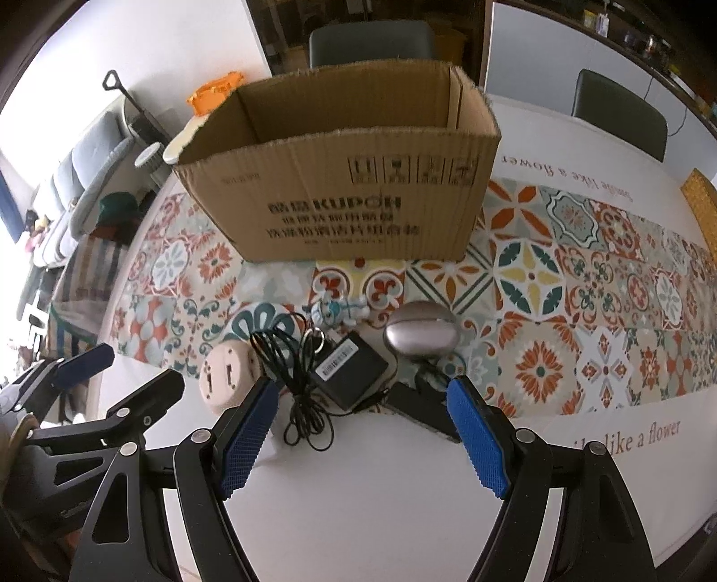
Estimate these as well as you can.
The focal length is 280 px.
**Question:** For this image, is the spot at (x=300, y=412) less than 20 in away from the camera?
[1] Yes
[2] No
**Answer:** 1

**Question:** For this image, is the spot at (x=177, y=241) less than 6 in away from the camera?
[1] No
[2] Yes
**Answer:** 1

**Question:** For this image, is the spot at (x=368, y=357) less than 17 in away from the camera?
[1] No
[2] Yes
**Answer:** 2

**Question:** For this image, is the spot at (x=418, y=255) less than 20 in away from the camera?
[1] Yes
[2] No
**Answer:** 1

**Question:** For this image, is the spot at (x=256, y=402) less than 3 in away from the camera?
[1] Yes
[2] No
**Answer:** 2

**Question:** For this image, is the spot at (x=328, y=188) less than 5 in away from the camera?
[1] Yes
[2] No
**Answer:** 2

